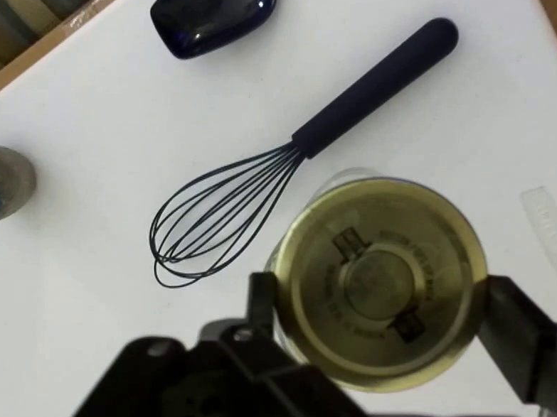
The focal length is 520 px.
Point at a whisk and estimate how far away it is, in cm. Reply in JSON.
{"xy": [213, 216], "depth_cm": 40.8}
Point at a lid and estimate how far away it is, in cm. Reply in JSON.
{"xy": [380, 263], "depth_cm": 15.9}
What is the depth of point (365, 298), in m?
0.16
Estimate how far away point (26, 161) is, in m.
0.42
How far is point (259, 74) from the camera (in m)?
0.37
